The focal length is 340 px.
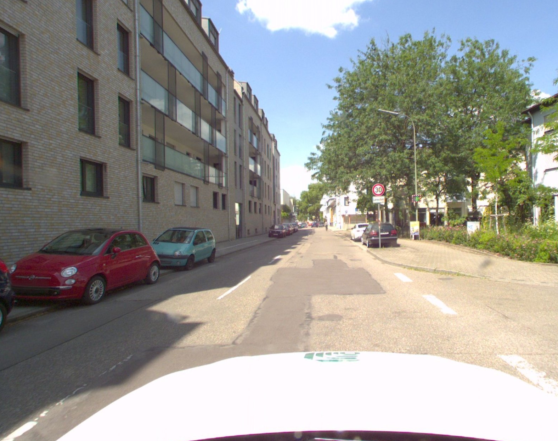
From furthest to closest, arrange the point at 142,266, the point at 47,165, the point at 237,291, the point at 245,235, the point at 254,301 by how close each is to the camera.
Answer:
the point at 245,235, the point at 47,165, the point at 142,266, the point at 237,291, the point at 254,301

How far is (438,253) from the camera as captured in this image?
13554 mm

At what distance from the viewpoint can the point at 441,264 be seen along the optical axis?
10610 millimetres

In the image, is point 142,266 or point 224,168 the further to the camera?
point 224,168

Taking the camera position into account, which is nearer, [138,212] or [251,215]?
[138,212]

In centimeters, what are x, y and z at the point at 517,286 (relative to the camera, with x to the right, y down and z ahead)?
(539, 148, 706)

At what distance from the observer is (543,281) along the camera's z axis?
293 inches

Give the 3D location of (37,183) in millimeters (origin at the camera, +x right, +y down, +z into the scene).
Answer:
(-6598, -1017, 10674)

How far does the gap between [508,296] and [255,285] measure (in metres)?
5.68

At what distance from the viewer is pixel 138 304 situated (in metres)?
7.43

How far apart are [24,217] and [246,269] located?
20.1 ft

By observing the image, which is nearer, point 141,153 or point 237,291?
point 237,291

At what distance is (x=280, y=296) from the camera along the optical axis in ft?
23.5

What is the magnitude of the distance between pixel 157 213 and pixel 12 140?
7509mm

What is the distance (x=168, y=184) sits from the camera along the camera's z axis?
18.4 metres

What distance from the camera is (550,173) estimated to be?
75.2 ft

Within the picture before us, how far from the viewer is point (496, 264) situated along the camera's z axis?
10.0 metres

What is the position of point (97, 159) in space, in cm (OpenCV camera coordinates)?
(-626, -213, 1323)

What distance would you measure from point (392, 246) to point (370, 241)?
1.89 meters

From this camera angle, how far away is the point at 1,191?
9643 mm

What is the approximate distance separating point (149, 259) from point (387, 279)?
6.33m

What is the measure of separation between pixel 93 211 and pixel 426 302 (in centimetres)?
1146

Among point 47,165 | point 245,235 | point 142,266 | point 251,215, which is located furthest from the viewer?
point 251,215
